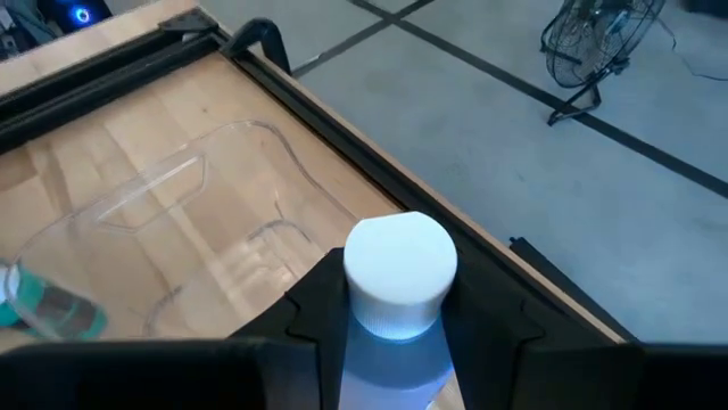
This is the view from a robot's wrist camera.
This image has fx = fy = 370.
The small green paint bottle @ (74, 318) appears at a camera distance of 25.9 centimeters.
The white cap @ (400, 254) appears at a camera distance of 8.8 centimeters.
To fit around the white cap @ (400, 254), the fingers should spread 2.5 centimeters.
